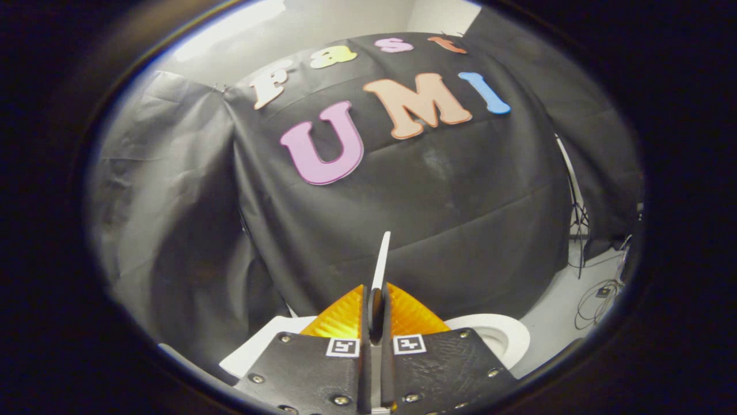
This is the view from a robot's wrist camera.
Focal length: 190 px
need distance point (427, 219) to the black cloth wall at (437, 219)
1.5 inches

What is the distance between point (249, 167) and point (338, 229), measured point to point?
19.2 inches

Range to the black cloth wall at (437, 219)?
24.7 inches

Estimate the distance from the camera to point (425, 120).
23.3 inches

Now find how far point (509, 139) is from point (483, 269).
24.2 inches

